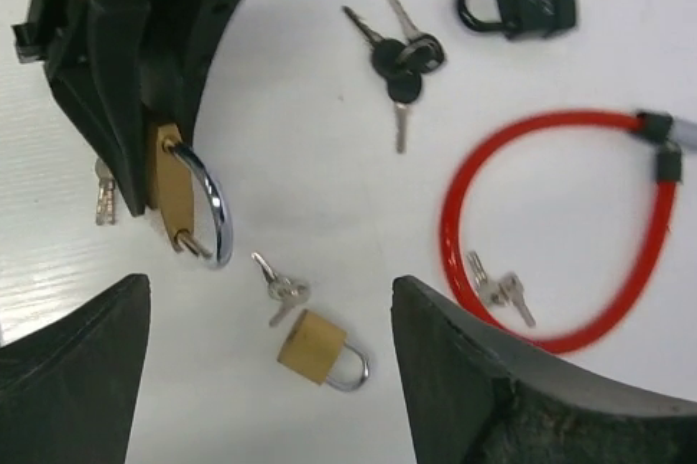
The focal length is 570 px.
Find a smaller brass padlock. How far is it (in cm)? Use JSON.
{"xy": [315, 344], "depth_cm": 34.5}
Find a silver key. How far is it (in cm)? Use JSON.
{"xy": [104, 221], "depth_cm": 33.3}
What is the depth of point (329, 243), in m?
0.367
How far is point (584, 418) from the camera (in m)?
0.058
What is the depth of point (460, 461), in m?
0.095
